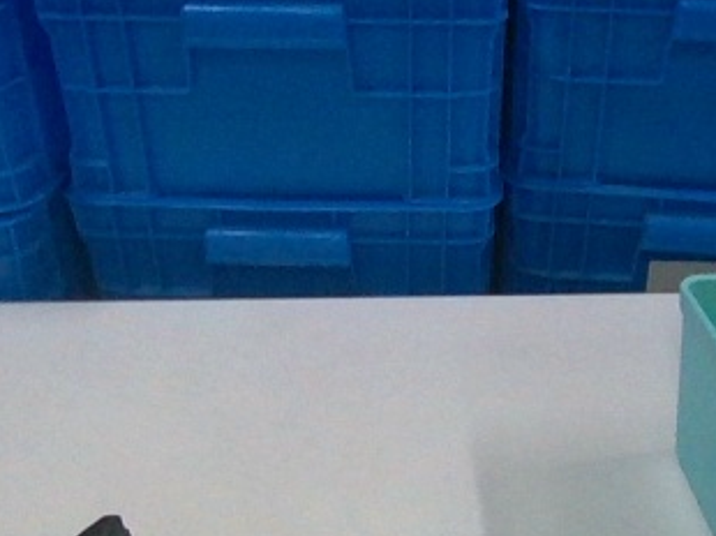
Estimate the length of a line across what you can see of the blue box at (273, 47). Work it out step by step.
Actual size ≈ 29.1 cm
Edge pixels: (54, 47), (502, 47)
Apparent size = 502 - 54 = 448 px
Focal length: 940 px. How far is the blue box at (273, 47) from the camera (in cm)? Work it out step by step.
Depth = focal length * actual size / apparent size = 940 * 29.1 / 448 = 61.1 cm
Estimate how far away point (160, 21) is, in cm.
59.2
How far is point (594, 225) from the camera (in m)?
0.711
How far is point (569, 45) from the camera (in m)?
0.645
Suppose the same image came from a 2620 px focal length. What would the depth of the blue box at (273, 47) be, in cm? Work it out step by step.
Depth = focal length * actual size / apparent size = 2620 * 29.1 / 448 = 170.2 cm
